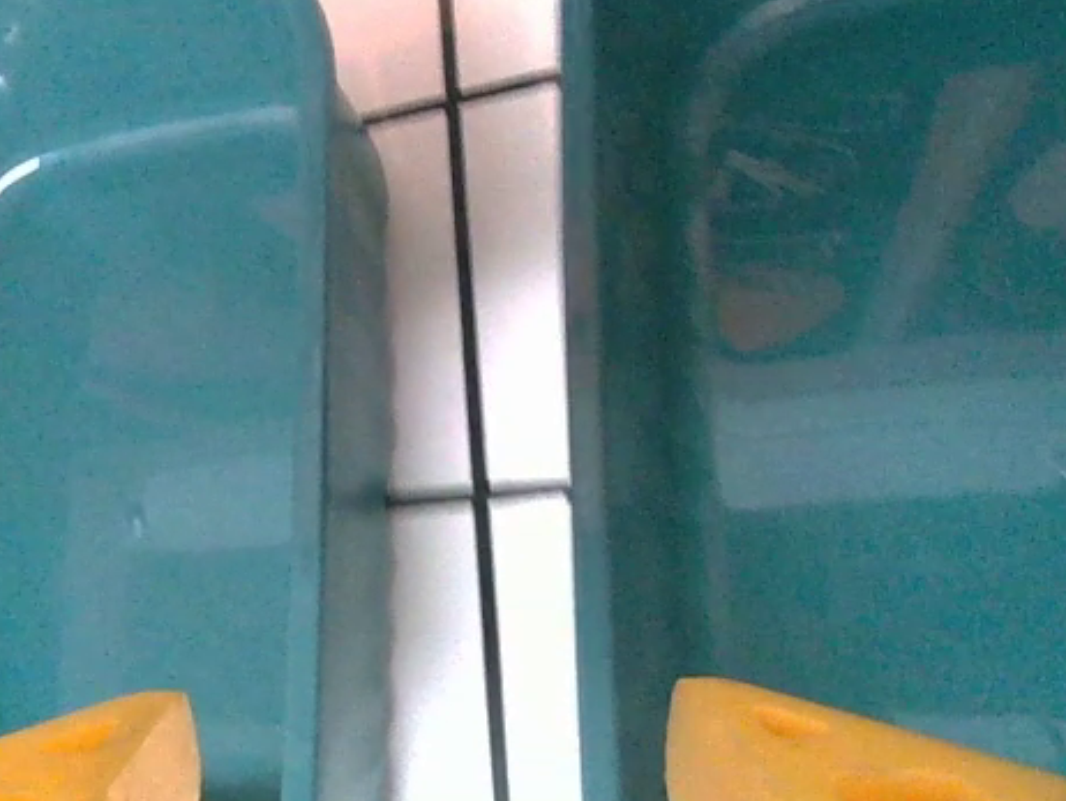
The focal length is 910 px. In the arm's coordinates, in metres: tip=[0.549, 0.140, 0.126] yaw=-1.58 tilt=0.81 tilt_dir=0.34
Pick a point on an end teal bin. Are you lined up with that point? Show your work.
End teal bin: at (871, 296)
Where the gripper would land if lowered vertically: (600, 693)
Offset right in the image ≈ 0.062 m
Offset up in the image ≈ 0.076 m
Image right, in the arm's axes = (cos(yaw), sin(yaw)) = (cos(-1.58), sin(-1.58)) = (-0.009, -1.000)
Image up, in the arm's axes = (-sin(yaw), cos(yaw)) = (1.000, -0.009)
Move = offset right × image right + offset up × image up = 0.062 × (-0.009, -1.000) + 0.076 × (1.000, -0.009) = (0.075, -0.063) m
Goal = tip + move = (0.549, 0.140) + (0.075, -0.063) = (0.624, 0.077) m
Length of the move = √(0.075² + (-0.063)²) = 0.098 m
Lined up (within 0.02 m)? 0.098 ≥ 0.02, so no
